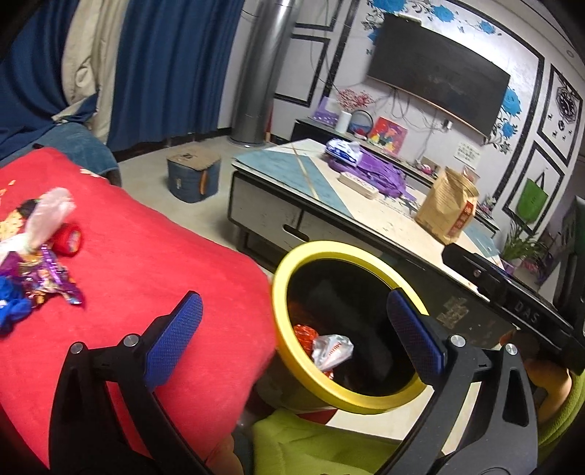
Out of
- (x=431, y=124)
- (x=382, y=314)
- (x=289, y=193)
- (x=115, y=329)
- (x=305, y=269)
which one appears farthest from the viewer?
(x=431, y=124)

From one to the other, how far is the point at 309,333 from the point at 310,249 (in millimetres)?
221

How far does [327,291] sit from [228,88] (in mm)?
2270

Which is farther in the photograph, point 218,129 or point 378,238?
point 218,129

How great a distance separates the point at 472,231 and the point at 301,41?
7.431 ft

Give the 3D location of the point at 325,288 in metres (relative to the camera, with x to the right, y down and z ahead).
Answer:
(0.061, 0.102, 0.402)

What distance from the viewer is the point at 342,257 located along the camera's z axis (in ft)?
1.194

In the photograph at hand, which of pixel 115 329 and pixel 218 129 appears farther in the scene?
pixel 218 129

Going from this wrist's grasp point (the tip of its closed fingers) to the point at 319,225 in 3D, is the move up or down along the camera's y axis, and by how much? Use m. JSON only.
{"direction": "up", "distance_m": 0.059}

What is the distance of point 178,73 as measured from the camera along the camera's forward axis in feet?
4.344

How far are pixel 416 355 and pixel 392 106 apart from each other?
7.030ft

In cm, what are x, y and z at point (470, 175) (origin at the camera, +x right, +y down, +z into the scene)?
(160.8, -51.8, 150.9)

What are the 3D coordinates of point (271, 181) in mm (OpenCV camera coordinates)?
(-68, -166, 722)

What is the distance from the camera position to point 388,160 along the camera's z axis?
60.76 inches

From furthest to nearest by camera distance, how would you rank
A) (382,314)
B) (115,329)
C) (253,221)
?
(253,221), (382,314), (115,329)

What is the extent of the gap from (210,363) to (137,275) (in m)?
0.100

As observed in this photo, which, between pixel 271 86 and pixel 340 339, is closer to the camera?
pixel 340 339

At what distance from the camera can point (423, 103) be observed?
4.871ft

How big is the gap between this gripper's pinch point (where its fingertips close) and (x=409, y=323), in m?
0.071

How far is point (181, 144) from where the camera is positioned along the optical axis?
6.106 feet

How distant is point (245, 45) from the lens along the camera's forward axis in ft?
5.449

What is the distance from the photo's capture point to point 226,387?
0.128 meters

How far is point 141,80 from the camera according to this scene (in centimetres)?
109.8

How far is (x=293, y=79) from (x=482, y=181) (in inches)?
83.35

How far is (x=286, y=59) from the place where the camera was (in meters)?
1.850

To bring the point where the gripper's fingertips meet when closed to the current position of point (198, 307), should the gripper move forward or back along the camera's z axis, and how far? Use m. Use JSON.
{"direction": "back", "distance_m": 0.026}

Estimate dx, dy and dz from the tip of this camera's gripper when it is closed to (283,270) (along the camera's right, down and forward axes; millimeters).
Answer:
(-11, 11, 143)
